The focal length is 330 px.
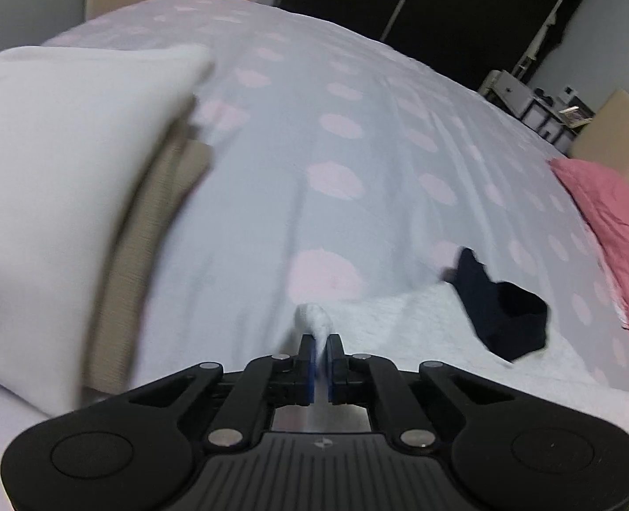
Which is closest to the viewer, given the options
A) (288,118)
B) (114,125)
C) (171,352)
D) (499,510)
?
(499,510)

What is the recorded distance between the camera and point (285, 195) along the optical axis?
0.341 meters

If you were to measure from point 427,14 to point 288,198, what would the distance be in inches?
82.11

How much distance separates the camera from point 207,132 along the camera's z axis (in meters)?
0.363

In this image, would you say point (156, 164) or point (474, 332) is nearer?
point (156, 164)

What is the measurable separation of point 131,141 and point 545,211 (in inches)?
32.22

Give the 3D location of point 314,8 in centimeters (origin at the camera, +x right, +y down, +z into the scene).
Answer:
(-1.4, -159.0, 167.3)

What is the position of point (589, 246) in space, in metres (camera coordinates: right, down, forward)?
(0.767, -0.030, 0.678)

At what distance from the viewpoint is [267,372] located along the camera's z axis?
95 mm

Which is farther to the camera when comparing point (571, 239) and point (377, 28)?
point (377, 28)

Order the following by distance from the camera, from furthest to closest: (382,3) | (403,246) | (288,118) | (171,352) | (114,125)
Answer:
(382,3) > (288,118) > (403,246) > (171,352) > (114,125)

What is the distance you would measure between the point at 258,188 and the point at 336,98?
31.6 cm

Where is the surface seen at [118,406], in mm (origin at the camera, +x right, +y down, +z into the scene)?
(-47, 36, 62)

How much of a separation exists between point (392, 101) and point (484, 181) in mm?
256

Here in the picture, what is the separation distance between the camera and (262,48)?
23.61 inches

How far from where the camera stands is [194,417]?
7.0 centimetres

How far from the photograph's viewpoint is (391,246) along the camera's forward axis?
35.4cm

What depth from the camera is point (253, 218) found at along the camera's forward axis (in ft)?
1.001

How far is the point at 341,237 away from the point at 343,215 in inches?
1.30

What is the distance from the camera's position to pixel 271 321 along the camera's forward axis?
0.249 metres

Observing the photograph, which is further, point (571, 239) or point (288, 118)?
point (571, 239)

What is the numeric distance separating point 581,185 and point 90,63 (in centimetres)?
123.0

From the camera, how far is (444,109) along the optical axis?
76.6 cm
